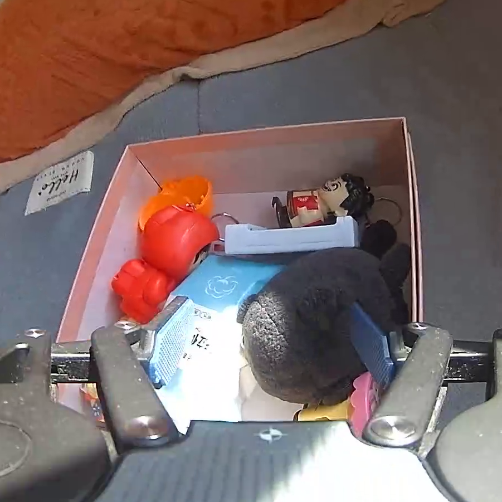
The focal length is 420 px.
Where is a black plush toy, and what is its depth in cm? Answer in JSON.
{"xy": [310, 331], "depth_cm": 16.5}
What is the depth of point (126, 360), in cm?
7.6
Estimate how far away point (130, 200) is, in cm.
28.3
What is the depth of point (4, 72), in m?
0.448
